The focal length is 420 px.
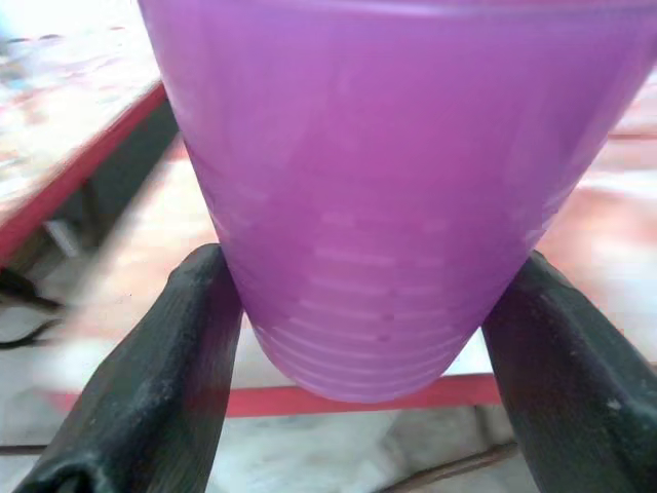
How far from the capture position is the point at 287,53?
0.045m

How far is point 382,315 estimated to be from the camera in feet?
0.213

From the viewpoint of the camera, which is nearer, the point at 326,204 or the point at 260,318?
the point at 326,204

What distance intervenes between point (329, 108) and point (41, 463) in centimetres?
5.5

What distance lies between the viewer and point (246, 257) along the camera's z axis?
66 mm

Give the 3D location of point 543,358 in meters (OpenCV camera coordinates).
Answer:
(0.033, 0.018, 0.066)

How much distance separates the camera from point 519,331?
0.073 metres

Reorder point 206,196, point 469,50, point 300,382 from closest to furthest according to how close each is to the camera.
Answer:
point 469,50, point 206,196, point 300,382

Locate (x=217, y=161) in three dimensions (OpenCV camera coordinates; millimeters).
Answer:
(-15, -11, 56)

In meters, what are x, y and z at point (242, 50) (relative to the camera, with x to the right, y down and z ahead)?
(-0.010, -0.022, 0.047)

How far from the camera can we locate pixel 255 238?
0.199ft

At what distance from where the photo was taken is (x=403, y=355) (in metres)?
0.076

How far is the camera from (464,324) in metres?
0.076

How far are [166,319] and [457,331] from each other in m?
0.050

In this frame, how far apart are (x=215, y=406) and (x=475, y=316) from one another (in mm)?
48

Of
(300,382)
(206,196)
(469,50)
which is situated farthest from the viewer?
(300,382)

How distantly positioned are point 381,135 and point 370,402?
6.6cm

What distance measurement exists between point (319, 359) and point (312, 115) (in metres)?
0.048

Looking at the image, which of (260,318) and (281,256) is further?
(260,318)

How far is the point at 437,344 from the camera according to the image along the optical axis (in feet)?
0.252

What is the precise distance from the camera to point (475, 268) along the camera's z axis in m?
0.060

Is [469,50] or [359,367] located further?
[359,367]
